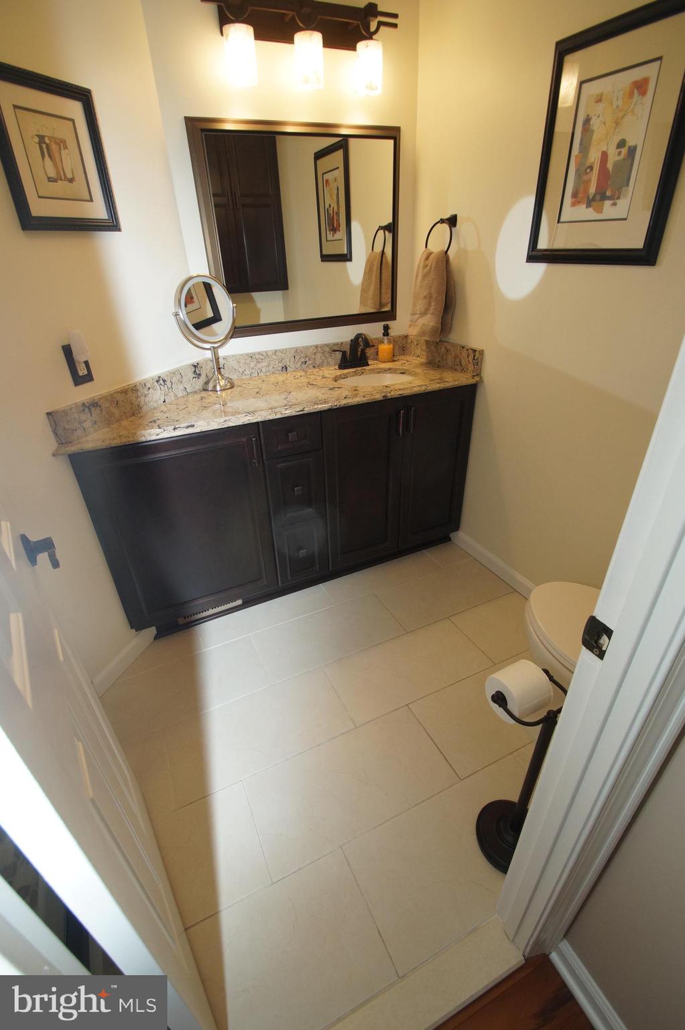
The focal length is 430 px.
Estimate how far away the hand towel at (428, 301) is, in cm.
200.6
